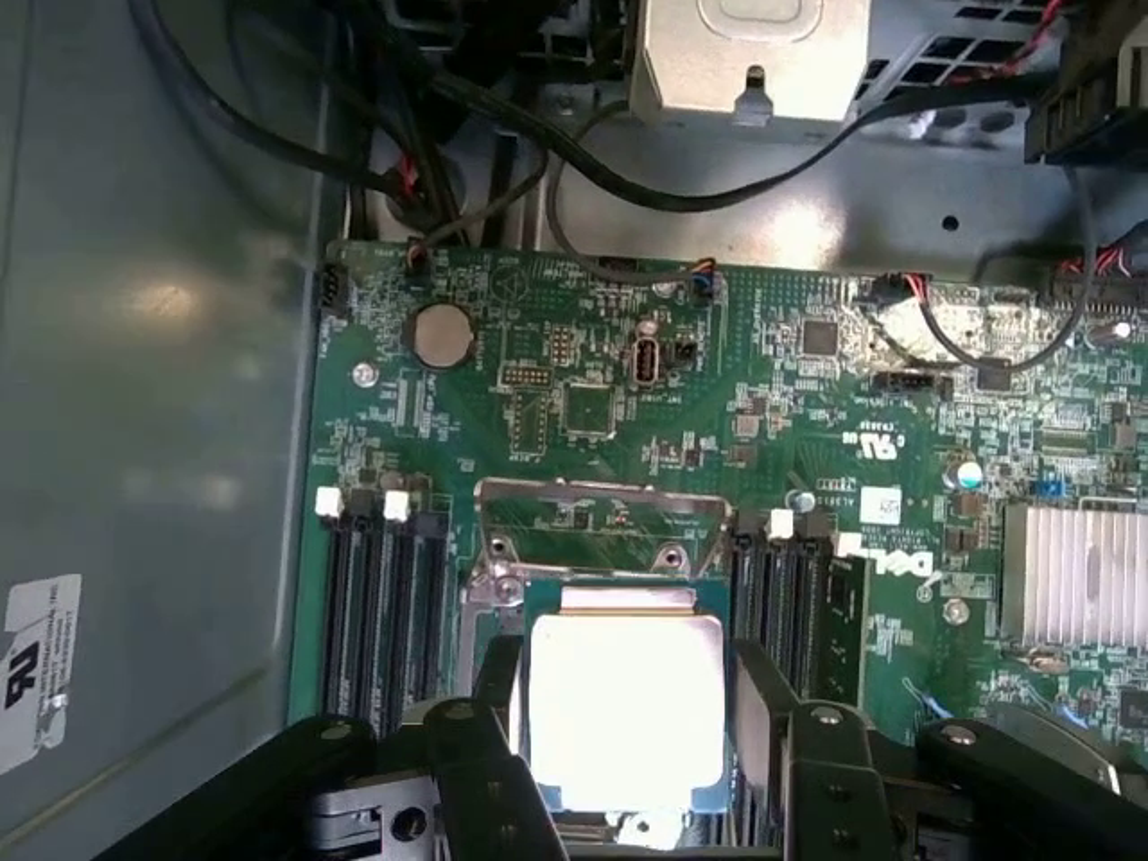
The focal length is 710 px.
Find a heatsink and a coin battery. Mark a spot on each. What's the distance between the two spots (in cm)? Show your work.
Heatsink: at (1077, 576), depth ~ 21.8 cm
Coin battery: at (443, 332), depth ~ 22.5 cm
Difference across the image ~ 21.3 cm
Depth difference = 22.5 - 21.8 = 0.7 cm
Straight-line distance = sqrt(difference across the image**2 + depth difference**2) = sqrt(21.3**2 + 0.7**2) = 21.3 cm
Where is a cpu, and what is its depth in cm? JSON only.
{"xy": [619, 709], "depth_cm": 14.1}
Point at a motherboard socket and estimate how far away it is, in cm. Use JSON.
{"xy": [506, 589], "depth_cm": 22.1}
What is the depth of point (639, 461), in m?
0.23
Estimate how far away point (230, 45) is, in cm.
16.5
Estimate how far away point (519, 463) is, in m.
0.23
